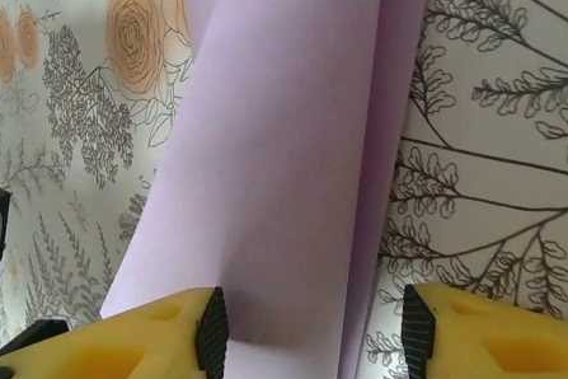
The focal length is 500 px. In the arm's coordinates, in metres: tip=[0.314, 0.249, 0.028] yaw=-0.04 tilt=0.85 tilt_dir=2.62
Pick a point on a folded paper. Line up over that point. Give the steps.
Folded paper: pixel (294, 107)
Going straight down, the gripper lands at: (352, 291)
Error right in the image ≈ -0.008 m
Error up in the image ≈ 0.038 m
Image right, in the arm's axes = (cos(yaw), sin(yaw)) = (cos(-0.04), sin(-0.04)) = (0.999, -0.040)
Image up, in the arm's axes = (-sin(yaw), cos(yaw)) = (0.040, 0.999)
Move = error right · image right + error up · image up = -0.008 · (0.999, -0.040) + 0.038 · (0.040, 0.999) = (-0.006, 0.038) m
Goal = tip + move = (0.314, 0.249) + (-0.006, 0.038) = (0.308, 0.287) m
Distance to move = √((-0.006)² + 0.038²) = 0.038 m
Already lined up (within 0.02 m)? 0.038 ≥ 0.02, so no
